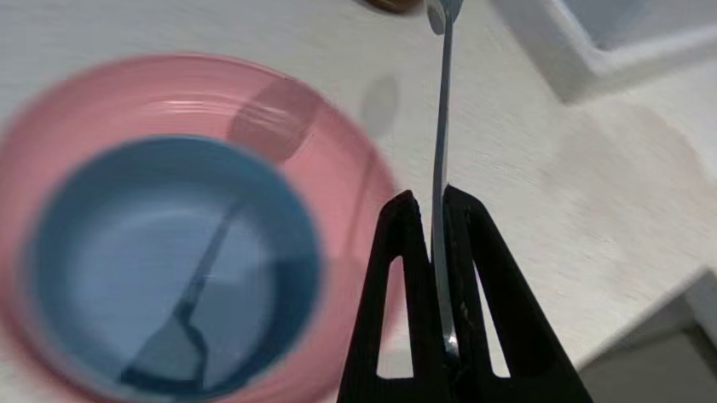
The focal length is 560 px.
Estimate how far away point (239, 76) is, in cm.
33.0
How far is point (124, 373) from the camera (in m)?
0.248
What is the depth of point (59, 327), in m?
0.244
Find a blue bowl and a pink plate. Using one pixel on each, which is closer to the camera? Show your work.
Blue bowl: pixel (134, 217), depth ≈ 27.9 cm
Pink plate: pixel (168, 94), depth ≈ 31.0 cm
Compare the depths: 27.9 < 31.0
Closer: blue bowl
